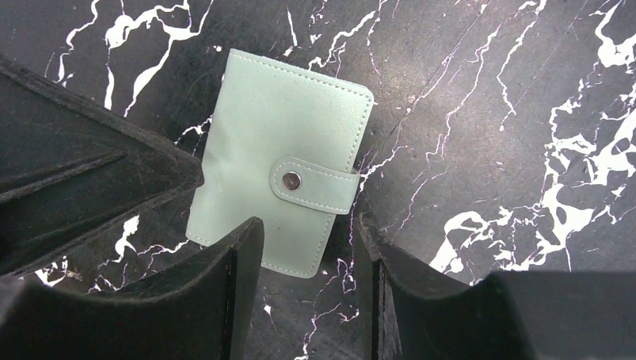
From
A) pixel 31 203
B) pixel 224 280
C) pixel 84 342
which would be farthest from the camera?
pixel 31 203

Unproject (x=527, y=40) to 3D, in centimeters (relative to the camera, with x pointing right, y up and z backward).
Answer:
(10.2, 6.8, -16.4)

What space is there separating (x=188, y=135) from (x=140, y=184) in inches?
2.65

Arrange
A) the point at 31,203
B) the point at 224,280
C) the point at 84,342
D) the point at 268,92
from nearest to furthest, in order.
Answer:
the point at 84,342
the point at 224,280
the point at 31,203
the point at 268,92

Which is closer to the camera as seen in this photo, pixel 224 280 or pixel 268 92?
pixel 224 280

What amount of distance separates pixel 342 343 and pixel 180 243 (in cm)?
11.4

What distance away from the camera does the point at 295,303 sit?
8.01 inches

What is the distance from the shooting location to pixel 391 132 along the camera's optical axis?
0.180m

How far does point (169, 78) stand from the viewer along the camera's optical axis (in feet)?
0.626

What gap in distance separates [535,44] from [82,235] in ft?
0.690

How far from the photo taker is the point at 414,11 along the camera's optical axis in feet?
0.555

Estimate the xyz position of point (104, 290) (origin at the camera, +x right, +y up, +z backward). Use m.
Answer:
(-0.137, -0.071, -0.219)

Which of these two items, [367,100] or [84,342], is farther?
[367,100]

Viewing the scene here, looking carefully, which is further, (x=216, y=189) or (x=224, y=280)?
(x=216, y=189)

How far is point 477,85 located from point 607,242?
0.353ft

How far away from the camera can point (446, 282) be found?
7.7cm

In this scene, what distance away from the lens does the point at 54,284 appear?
0.735 feet

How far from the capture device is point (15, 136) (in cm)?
10.3

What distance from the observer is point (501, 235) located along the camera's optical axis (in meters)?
0.181

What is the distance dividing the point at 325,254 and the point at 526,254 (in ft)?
0.356

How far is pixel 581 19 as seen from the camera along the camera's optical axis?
160 mm

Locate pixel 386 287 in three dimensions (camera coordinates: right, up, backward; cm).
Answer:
(1.5, -2.3, -7.4)

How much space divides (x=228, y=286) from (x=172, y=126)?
132 mm
